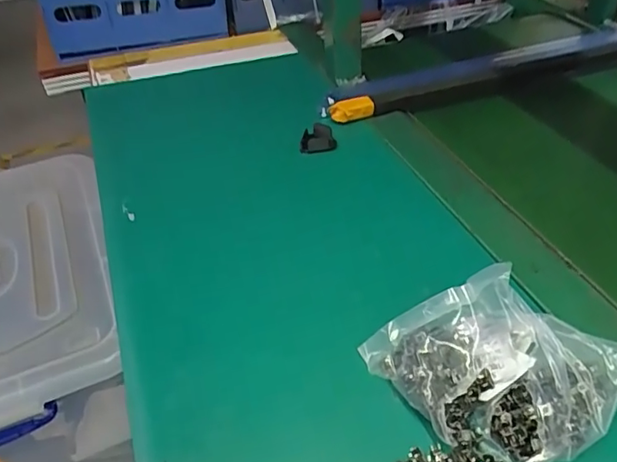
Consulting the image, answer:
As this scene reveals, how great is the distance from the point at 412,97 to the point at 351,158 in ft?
0.374

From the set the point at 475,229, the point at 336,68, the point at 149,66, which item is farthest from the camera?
the point at 149,66

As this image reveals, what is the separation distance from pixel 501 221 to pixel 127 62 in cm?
57.1

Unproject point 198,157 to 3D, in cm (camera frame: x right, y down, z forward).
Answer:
(-20.3, -13.5, 98.4)

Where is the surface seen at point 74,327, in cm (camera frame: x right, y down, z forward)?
(-37.7, 15.6, 87.8)

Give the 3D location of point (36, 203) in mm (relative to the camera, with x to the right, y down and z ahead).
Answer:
(-531, -55, 1060)

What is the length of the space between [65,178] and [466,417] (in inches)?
39.63

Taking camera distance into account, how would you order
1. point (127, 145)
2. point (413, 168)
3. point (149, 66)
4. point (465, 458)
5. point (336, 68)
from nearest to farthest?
point (465, 458)
point (413, 168)
point (336, 68)
point (149, 66)
point (127, 145)

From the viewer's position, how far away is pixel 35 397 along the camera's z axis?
78.8cm

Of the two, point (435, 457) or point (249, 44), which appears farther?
point (249, 44)

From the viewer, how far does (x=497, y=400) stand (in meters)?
0.327

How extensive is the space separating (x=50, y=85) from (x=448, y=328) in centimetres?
70.5

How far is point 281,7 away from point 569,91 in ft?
1.592

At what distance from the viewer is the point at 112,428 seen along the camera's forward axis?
0.987 meters

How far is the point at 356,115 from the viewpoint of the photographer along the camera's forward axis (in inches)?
24.64

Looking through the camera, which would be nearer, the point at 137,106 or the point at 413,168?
the point at 413,168

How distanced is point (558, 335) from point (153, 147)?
2.628 ft

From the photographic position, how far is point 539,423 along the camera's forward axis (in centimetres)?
31.1

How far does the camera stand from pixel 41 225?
1.047 m

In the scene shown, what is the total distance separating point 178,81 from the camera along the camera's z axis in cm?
75.5

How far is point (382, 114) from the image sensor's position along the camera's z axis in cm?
63.2

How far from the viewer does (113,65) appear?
75.6cm

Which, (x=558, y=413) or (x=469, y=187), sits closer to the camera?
(x=558, y=413)
